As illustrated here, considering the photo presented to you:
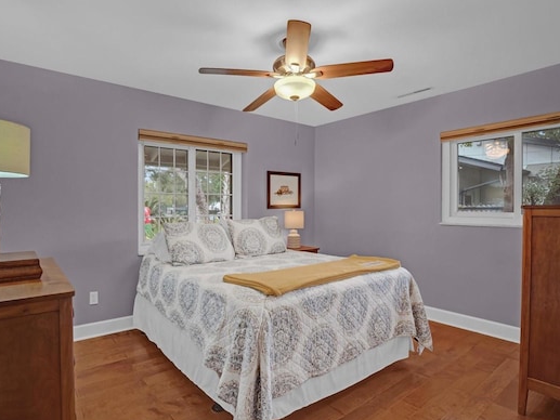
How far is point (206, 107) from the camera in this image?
373cm

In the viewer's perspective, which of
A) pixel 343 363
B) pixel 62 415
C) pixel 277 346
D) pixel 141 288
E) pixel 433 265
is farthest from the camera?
pixel 433 265

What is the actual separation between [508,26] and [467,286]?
229 cm

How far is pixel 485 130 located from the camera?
3.20 meters

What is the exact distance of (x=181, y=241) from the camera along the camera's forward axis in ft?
9.42

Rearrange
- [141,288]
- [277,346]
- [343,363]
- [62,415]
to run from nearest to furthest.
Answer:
[62,415], [277,346], [343,363], [141,288]

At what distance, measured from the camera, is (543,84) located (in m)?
2.91

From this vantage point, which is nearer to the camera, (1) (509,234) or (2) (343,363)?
(2) (343,363)

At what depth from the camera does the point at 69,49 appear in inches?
95.4

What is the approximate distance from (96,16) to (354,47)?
1.73 metres

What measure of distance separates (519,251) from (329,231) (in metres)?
2.18

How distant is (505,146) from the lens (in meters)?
3.26

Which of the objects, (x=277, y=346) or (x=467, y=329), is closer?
(x=277, y=346)

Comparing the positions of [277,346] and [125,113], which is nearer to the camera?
[277,346]

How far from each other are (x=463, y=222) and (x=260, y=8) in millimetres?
2783

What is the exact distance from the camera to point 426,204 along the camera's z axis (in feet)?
12.0

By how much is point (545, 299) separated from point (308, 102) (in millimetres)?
2722

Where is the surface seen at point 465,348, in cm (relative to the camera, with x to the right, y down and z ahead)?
(157, 117, 293)

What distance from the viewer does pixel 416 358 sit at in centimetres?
273

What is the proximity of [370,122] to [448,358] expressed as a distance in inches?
105

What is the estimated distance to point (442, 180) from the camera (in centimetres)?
356

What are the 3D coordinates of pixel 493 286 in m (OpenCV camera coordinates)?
(1.97, 0.70, 3.20)

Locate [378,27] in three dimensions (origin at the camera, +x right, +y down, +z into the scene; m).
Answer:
(0.64, -1.19, 2.19)
